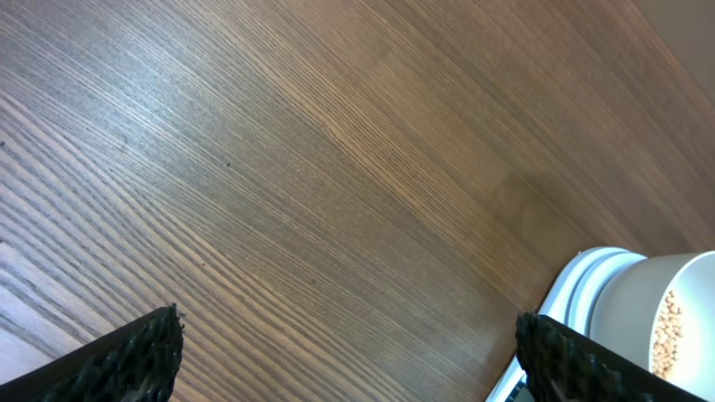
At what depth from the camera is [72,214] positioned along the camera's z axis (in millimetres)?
235

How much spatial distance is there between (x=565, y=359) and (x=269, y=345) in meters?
0.232

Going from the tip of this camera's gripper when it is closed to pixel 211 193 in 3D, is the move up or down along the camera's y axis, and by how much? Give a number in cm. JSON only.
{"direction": "up", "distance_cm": 4.0}

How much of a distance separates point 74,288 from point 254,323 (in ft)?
0.387

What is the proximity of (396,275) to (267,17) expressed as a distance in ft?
0.766

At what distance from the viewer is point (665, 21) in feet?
1.458

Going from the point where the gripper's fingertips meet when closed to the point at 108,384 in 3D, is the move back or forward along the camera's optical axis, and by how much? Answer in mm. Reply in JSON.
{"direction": "back", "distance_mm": 27}

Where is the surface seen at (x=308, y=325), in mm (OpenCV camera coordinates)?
(-38, 95, 280)

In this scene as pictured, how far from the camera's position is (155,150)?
0.254 metres

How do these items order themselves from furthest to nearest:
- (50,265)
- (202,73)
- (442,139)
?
1. (442,139)
2. (202,73)
3. (50,265)

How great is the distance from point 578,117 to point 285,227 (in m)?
0.330

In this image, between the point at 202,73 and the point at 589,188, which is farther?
the point at 589,188

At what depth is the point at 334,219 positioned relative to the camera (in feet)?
0.958

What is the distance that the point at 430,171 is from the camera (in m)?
0.323

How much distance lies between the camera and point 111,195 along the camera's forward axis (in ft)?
0.798

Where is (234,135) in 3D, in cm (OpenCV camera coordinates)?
(-9.3, -5.0, 27.1)

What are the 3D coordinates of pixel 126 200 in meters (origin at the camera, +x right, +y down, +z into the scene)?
(-0.158, -0.002, 0.246)

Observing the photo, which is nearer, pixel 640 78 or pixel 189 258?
pixel 189 258

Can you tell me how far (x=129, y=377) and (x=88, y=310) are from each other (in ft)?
0.685

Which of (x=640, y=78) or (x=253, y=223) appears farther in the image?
(x=640, y=78)

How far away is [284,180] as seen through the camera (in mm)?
281

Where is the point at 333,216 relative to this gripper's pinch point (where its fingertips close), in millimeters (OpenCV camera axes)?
(-19, -23, 197)

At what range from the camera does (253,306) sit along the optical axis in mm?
268

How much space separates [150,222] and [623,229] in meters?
0.463

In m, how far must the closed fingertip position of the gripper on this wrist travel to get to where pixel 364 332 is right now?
0.211

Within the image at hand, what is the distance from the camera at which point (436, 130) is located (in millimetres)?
328

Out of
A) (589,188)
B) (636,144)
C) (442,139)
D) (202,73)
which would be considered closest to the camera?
(202,73)
